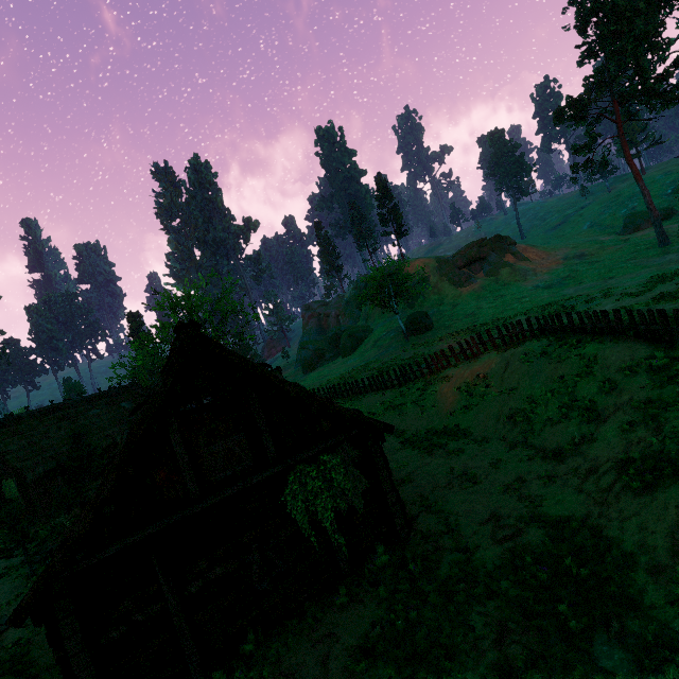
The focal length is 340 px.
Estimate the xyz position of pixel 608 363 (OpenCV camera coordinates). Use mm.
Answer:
(9896, 878, 12492)

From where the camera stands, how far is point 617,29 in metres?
33.3

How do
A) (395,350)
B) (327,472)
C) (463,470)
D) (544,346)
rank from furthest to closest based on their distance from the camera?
(395,350) → (544,346) → (463,470) → (327,472)

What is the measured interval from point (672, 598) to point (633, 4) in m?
53.4

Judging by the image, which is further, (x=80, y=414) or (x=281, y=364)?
(x=281, y=364)

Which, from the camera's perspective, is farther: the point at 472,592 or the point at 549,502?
the point at 549,502

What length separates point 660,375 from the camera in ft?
34.1

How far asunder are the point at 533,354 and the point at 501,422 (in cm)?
361

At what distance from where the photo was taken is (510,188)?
7388 cm

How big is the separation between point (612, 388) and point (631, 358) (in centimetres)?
146

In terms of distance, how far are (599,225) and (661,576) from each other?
70.0m

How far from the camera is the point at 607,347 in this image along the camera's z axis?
1320 cm

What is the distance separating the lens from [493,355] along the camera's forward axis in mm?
18719

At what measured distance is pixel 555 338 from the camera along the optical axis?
16047 millimetres

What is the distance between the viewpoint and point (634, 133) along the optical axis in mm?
68375

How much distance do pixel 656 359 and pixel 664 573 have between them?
714 cm

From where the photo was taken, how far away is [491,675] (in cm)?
589

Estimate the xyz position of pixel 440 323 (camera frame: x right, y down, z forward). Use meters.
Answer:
(12.80, -2.08, 42.88)

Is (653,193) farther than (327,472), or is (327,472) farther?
(653,193)

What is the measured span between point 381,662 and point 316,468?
4199 millimetres

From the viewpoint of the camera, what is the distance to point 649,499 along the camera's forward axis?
7.55 meters

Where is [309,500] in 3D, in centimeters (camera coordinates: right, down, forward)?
(-83, 443, 936)

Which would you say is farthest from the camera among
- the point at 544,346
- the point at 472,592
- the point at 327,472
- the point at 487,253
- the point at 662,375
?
the point at 487,253
